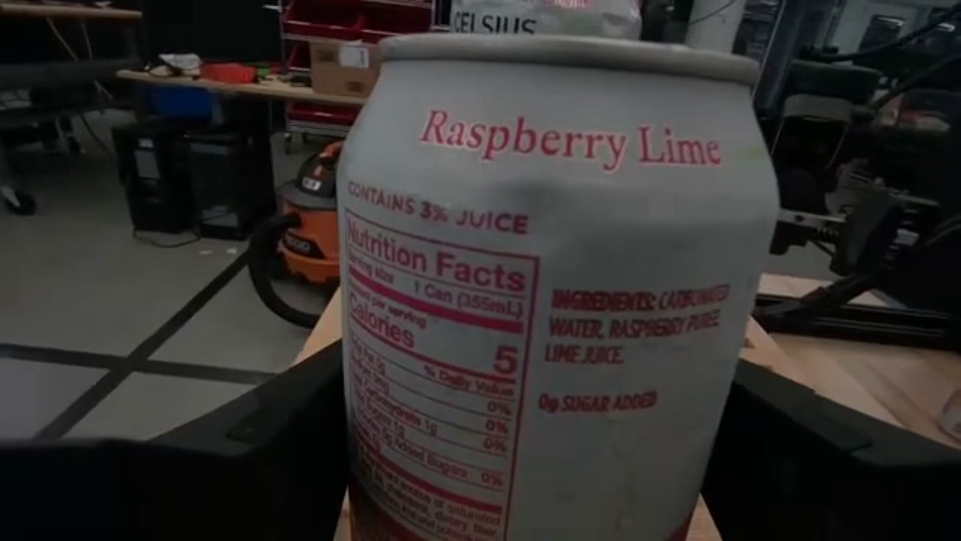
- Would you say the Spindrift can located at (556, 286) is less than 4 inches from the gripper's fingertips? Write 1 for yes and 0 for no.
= 1
